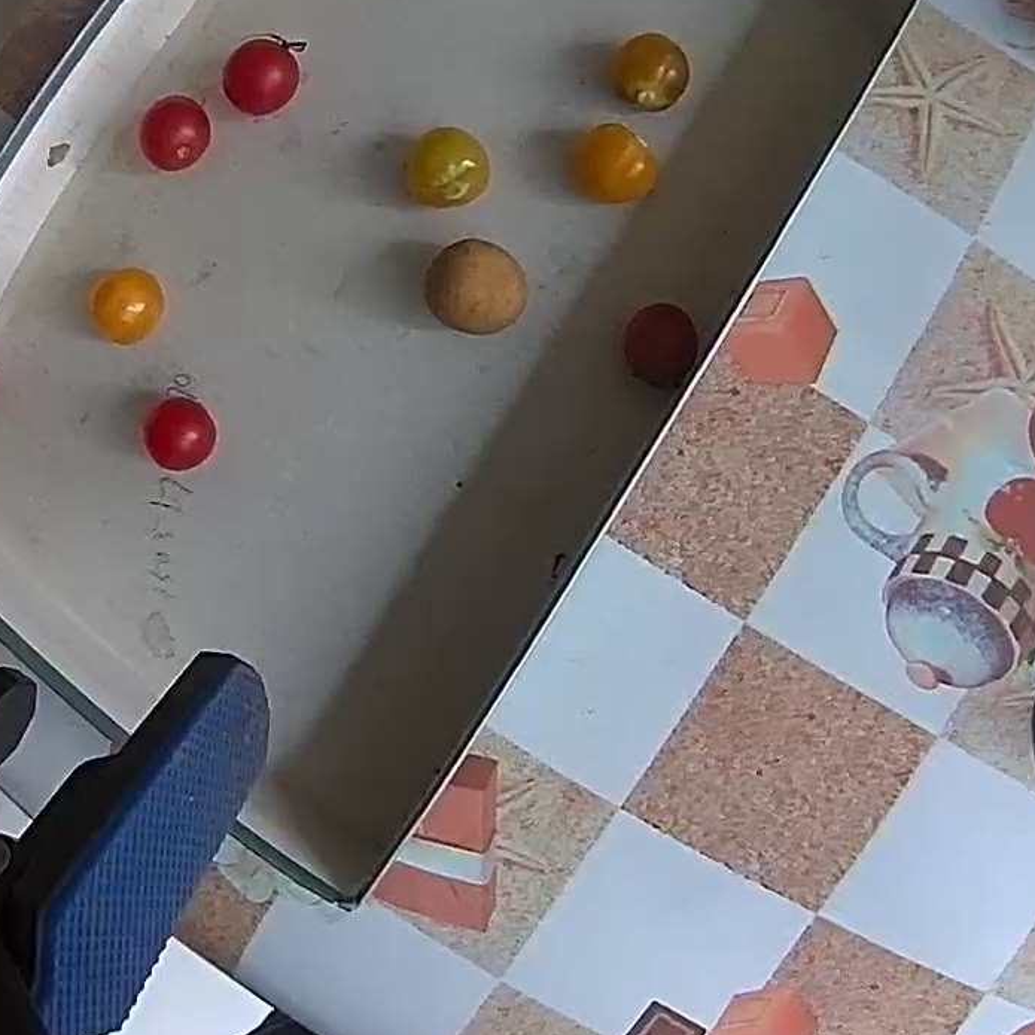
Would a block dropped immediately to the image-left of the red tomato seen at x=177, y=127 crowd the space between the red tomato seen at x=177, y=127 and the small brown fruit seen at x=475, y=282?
no
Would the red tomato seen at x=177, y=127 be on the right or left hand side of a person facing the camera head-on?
right
